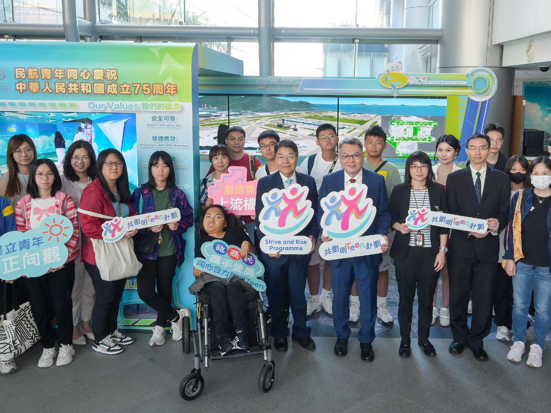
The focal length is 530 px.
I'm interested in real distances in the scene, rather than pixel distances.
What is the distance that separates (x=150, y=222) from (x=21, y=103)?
1513 mm

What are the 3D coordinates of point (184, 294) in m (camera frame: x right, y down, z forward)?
(-0.79, 0.77, 4.69)

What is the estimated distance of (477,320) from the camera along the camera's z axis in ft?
13.3

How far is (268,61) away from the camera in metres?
9.58

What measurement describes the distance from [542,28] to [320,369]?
18.1 feet

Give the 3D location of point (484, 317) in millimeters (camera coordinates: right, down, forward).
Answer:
(1632, 867, 4018)

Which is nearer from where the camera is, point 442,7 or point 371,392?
point 371,392

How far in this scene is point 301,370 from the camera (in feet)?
13.1

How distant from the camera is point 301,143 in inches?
279

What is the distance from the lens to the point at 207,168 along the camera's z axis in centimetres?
722

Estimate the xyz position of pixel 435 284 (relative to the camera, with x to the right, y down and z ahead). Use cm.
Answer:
(123, 60, 400)

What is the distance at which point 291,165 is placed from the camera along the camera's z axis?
4056 mm

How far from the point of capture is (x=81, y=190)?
13.9 ft

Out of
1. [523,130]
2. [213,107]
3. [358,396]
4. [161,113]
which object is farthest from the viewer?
[523,130]

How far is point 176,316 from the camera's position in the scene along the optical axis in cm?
460

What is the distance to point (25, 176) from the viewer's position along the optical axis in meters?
4.24

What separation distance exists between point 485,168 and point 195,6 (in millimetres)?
8124

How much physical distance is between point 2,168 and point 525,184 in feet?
13.9

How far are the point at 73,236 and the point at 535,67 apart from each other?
25.8 feet

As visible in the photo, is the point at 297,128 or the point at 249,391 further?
the point at 297,128

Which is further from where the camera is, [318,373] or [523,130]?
[523,130]

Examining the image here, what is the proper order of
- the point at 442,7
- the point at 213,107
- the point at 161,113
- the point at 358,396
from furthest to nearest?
the point at 442,7 → the point at 213,107 → the point at 161,113 → the point at 358,396

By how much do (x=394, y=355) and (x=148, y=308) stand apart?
2.28m
